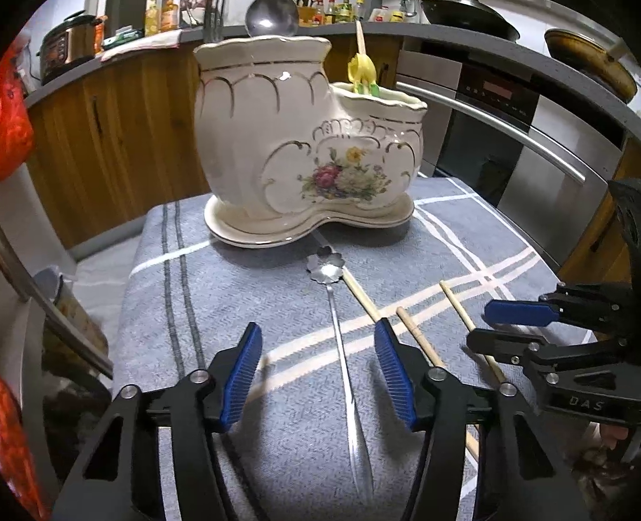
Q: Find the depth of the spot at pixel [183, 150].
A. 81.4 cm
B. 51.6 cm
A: A
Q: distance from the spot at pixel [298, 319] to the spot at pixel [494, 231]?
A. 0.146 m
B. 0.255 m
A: B
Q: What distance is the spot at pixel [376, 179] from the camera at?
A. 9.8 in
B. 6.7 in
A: B
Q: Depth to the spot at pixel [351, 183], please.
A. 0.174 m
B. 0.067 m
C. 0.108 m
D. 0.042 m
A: A
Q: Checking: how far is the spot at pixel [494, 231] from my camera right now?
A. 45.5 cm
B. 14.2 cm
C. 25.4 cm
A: C
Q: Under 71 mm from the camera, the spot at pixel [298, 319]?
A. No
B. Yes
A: A
